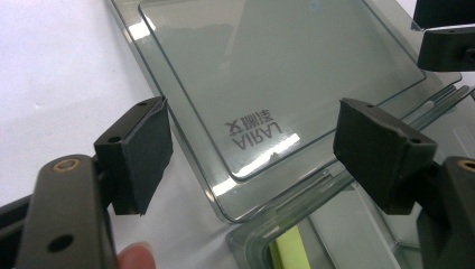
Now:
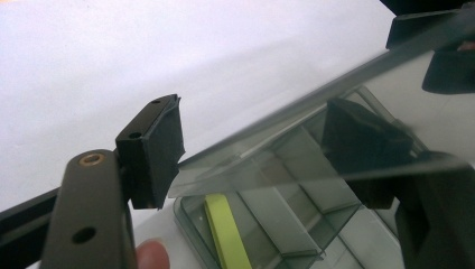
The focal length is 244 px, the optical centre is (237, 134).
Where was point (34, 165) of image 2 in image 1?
[55, 138]
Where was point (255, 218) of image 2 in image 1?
[323, 243]
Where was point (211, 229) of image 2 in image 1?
[273, 256]
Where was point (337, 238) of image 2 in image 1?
out of view
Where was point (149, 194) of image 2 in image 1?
on the gripper
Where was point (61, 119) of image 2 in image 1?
[92, 75]
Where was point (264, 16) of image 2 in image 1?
out of view
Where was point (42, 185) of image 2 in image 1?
hidden
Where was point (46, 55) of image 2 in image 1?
out of view
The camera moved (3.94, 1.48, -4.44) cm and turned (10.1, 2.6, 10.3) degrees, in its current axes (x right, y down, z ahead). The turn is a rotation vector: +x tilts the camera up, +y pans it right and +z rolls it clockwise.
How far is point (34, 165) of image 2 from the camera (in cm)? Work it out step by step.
Same point in image 1: (55, 138)
Lens distortion: small
Corrected for the turn = (55, 138) rotated by (-10.1, -2.6, -10.3) degrees = (39, 218)
Parallax in y = 218 - 165 = 53 px
Pixels from centre = 218 - 134 = 84 px
Depth = (focal length * move down - pixels from centre * move ahead) / parallax = (244 * 1.48 - 84 * (-4.44)) / 53 = (361.12 - (-372.96)) / 53 = 734.08 / 53 = 13.9 cm
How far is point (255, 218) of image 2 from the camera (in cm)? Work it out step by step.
Same point in image 1: (323, 243)
Lens distortion: small
Corrected for the turn = (323, 243) rotated by (-10.1, -2.6, -10.3) degrees = (342, 278)
Parallax in x = 342 - 255 = 87 px
Pixels from centre = 342 - 237 = 105 px
Depth = (focal length * move right - pixels from centre * move ahead) / parallax = (244 * 3.94 - 105 * (-4.44)) / 87 = (961.36 - (-466.2)) / 87 = 1427.56 / 87 = 16.4 cm
